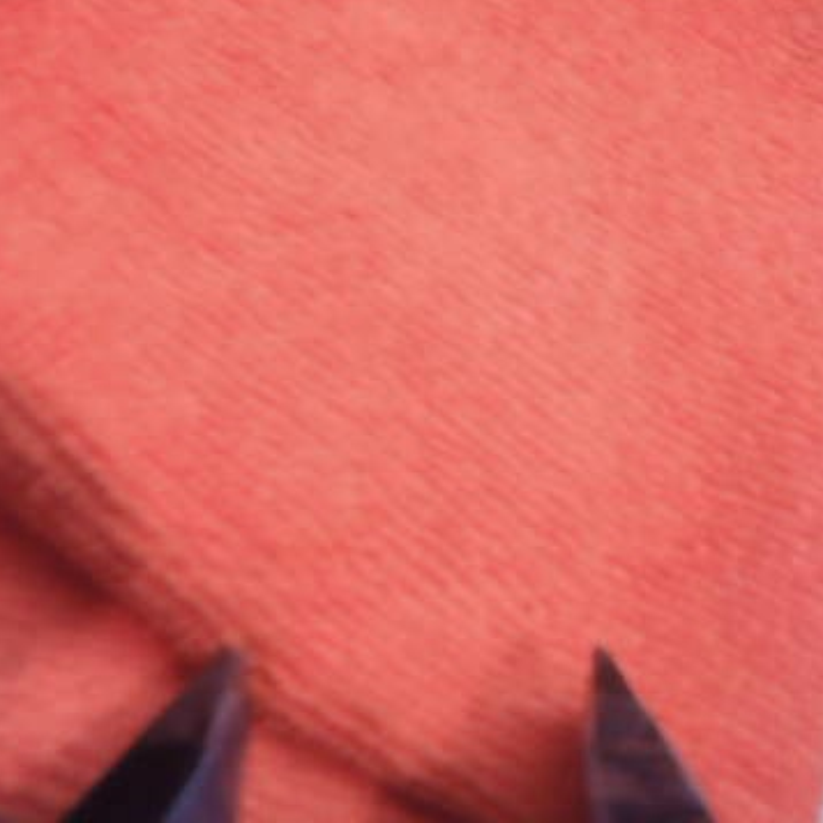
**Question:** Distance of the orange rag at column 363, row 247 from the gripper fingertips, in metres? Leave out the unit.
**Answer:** 0.06

